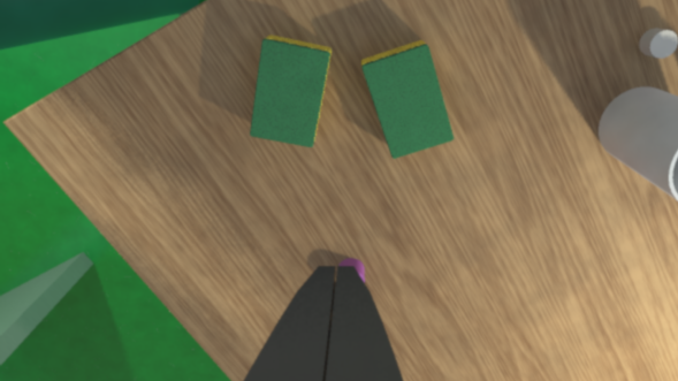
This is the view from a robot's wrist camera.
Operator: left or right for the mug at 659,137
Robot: right
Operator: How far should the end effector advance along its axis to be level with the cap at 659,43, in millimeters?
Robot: 283 millimeters
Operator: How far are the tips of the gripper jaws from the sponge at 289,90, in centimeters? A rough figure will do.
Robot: 26 centimeters
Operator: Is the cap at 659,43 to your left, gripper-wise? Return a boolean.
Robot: false
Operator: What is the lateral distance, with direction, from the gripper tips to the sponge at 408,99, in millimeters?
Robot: right by 50 millimeters
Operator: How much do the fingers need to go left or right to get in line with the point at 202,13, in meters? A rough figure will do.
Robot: left by 0.14 meters
